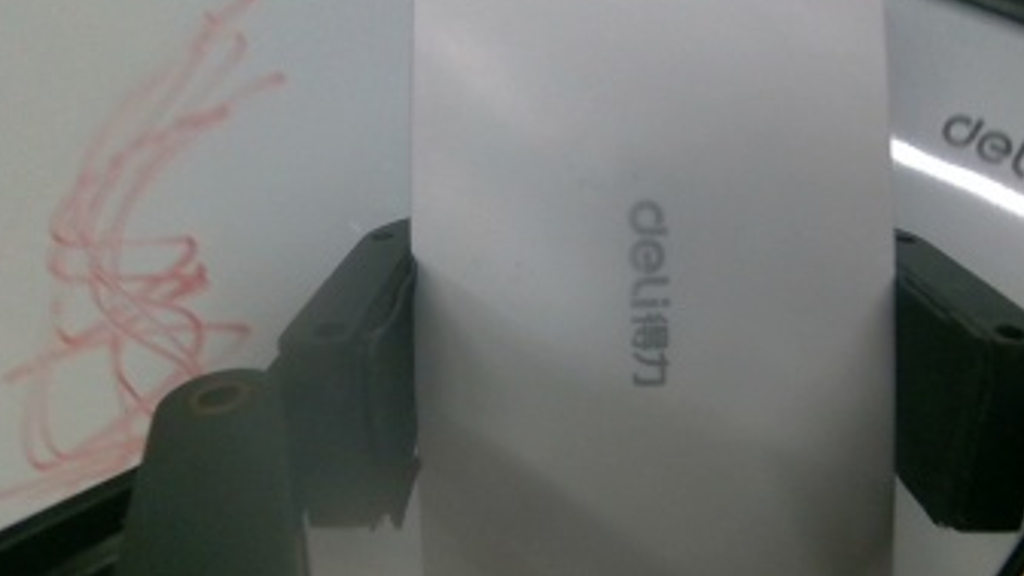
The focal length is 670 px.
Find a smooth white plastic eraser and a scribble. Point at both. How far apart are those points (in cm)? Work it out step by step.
Smooth white plastic eraser: at (653, 245), depth: about 8.1 cm
Scribble: at (129, 275), depth: about 17.2 cm
Gap across the image: about 12.6 cm
Depth gap = 17.2 - 8.1 = 9.1 cm
Total distance = sqrt(gap across the image^2 + depth gap^2) = sqrt(12.6^2 + 9.1^2) = 15.5 cm
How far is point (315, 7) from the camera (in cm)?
16.0
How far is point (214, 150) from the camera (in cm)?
16.6
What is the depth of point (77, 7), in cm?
18.4
